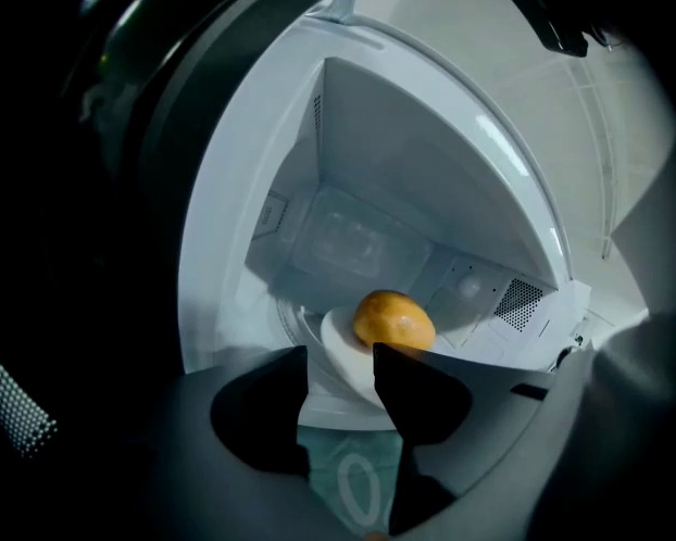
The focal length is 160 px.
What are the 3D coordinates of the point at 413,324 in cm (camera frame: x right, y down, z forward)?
(6.0, 4.3, 12.1)

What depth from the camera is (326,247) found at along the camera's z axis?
309 millimetres

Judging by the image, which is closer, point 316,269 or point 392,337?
point 392,337

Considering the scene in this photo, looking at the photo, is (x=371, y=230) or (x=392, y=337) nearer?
(x=392, y=337)

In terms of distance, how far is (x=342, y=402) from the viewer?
0.331 ft

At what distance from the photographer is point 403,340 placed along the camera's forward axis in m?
0.117

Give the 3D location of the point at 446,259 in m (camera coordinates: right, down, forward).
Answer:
(0.209, -0.021, 0.284)

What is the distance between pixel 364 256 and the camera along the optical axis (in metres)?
0.323

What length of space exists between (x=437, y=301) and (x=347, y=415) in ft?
0.814

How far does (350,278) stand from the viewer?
13.14 inches

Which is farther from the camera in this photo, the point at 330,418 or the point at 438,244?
the point at 438,244

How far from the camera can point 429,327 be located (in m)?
0.124

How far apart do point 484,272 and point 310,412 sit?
0.282 metres

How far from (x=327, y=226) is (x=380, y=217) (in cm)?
10.2

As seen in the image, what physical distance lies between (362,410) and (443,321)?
209 millimetres

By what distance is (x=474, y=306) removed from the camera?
7.85 inches

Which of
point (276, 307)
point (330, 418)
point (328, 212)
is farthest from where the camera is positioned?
point (328, 212)

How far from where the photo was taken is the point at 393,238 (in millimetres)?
314

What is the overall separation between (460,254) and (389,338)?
0.786ft

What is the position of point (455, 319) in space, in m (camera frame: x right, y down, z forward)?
(0.184, 0.078, 0.220)

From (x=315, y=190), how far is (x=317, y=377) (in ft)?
0.877

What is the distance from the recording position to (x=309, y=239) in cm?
30.0

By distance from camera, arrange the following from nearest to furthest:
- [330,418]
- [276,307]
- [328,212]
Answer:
[330,418] < [276,307] < [328,212]
